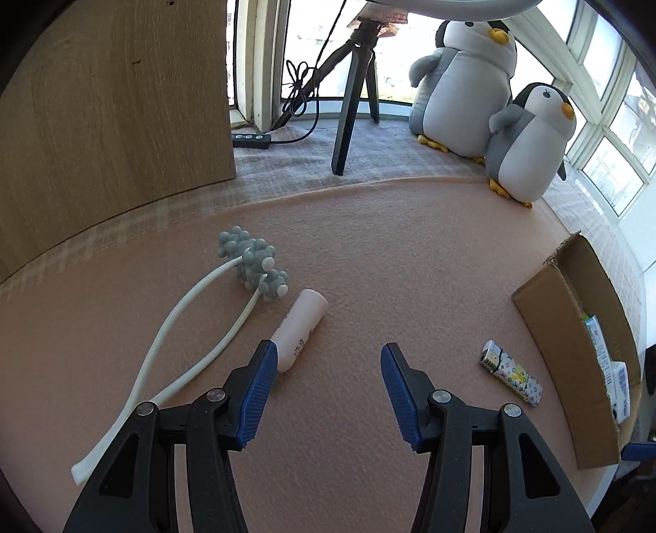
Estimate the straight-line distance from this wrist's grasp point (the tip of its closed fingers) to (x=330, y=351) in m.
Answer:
0.035

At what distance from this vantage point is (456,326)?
185mm

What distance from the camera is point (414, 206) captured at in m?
0.254

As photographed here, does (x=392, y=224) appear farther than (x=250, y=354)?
Yes

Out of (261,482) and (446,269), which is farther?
(446,269)

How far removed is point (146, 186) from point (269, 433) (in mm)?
251

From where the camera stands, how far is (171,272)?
175mm

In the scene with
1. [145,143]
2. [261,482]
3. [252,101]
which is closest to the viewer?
[261,482]

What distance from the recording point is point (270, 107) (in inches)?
10.84

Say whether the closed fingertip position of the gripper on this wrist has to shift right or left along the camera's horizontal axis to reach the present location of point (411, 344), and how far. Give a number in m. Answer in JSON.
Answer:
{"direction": "right", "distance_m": 0.060}

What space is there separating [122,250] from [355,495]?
0.274 metres

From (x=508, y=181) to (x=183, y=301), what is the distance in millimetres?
419

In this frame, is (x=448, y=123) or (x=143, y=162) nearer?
(x=143, y=162)

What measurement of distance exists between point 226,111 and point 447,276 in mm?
257

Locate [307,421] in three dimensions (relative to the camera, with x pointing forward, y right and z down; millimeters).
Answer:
(137, -14, 87)

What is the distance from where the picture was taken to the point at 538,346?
0.595ft

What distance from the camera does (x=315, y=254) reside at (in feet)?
0.664

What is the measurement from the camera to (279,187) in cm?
24.1

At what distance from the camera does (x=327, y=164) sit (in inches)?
10.79

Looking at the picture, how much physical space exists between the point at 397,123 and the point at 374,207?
265 mm

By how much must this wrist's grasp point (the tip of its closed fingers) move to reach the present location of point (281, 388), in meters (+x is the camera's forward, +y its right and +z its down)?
(0.015, -0.030, 0.033)

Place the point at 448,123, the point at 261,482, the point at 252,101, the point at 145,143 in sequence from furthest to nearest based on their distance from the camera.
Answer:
the point at 448,123 → the point at 252,101 → the point at 145,143 → the point at 261,482

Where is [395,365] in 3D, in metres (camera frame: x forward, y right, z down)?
(0.097, 0.027, 0.035)

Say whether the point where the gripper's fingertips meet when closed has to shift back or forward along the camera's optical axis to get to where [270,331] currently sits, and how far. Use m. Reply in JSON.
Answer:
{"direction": "forward", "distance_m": 0.034}

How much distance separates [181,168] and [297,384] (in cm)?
22.7

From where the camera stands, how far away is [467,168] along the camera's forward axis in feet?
1.110

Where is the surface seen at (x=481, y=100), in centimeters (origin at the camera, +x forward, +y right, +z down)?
(25.7, 23.0, -27.2)
